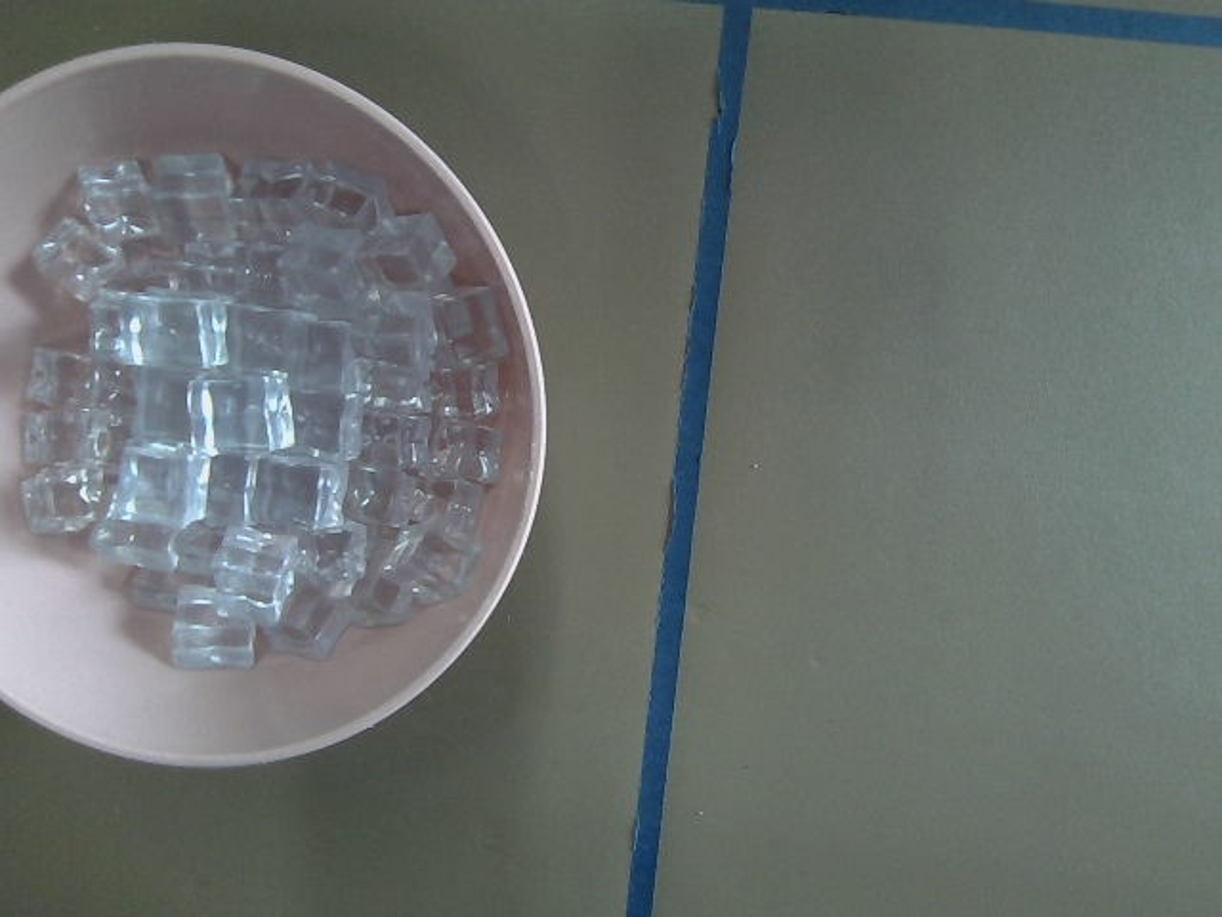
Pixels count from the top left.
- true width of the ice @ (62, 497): 1 inch
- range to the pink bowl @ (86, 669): 11 inches
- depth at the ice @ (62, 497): 12 inches
